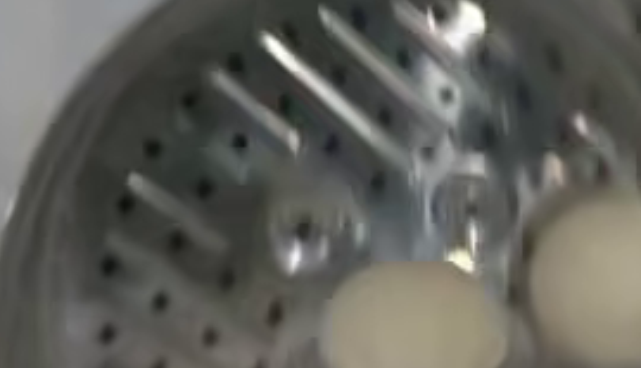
Input: Check: pixel 146,100 nearer than 0.23 m to camera?
A: No B: Yes
Output: A: No
Input: What's the z-distance of the shiny perforated steamer at 207,195 from the camera?
A: 0.308 m B: 0.527 m
Output: A: 0.308 m
Input: Tell me the distance between the camera and pixel 549,364.
A: 0.340 m B: 0.215 m
Output: A: 0.340 m
Input: What is the depth value of pixel 464,214?
A: 0.111 m B: 0.065 m C: 0.190 m D: 0.325 m
Output: D: 0.325 m
Input: How far is the shiny perforated steamer at 207,195 located from pixel 167,226?
A: 0.019 m B: 0.038 m
Output: A: 0.019 m
Input: What's the depth of pixel 143,169 in this frame?
A: 0.178 m B: 0.303 m
Output: B: 0.303 m
Input: Need depth of pixel 81,274 from the camera.
A: 0.305 m B: 0.074 m C: 0.119 m D: 0.191 m
Output: A: 0.305 m
